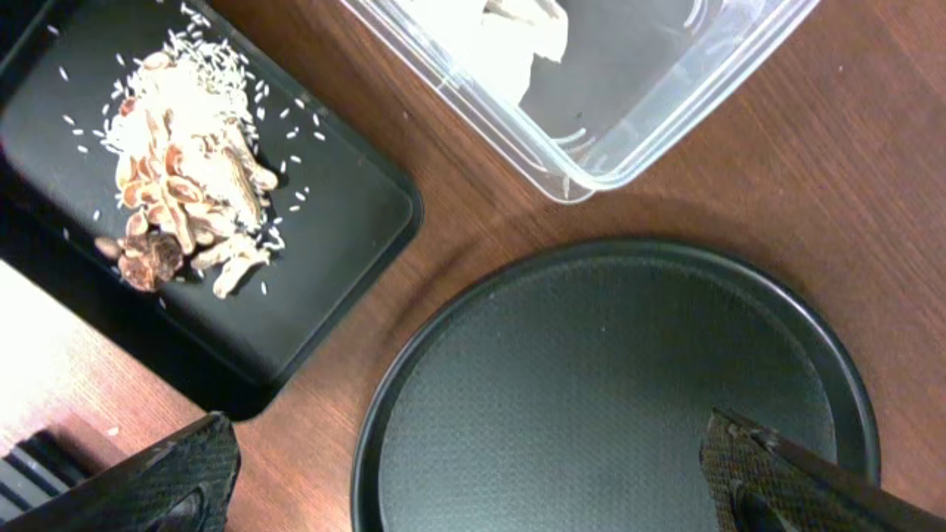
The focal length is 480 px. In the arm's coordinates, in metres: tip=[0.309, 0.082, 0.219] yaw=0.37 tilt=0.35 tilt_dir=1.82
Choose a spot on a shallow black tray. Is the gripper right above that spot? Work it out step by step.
Shallow black tray: pixel (553, 389)
Where the gripper would land: (459, 281)
Error right in the image: about 0.065 m
Error up in the image: about -0.076 m
Image right, in the arm's axes = (cos(yaw), sin(yaw)) = (cos(0.37), sin(0.37)) = (0.932, 0.362)
Image up, in the arm's axes = (-sin(yaw), cos(yaw)) = (-0.362, 0.932)
Move = error right * image right + error up * image up = 0.065 * (0.932, 0.362) + (-0.076) * (-0.362, 0.932) = (0.088, -0.047) m
Goal = tip + move = (0.309, 0.082) + (0.088, -0.047) = (0.397, 0.035) m
Length of the move = sqrt(0.088^2 + (-0.047)^2) = 0.100 m
Lined up (within 0.02 m)? 0.100 >= 0.02, so no
